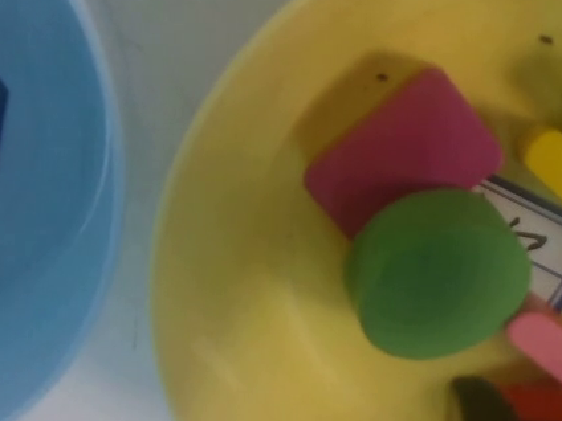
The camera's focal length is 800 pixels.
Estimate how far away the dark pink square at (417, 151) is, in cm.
14.7
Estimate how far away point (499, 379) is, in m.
0.173
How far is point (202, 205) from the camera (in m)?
0.129
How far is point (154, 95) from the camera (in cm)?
16.3
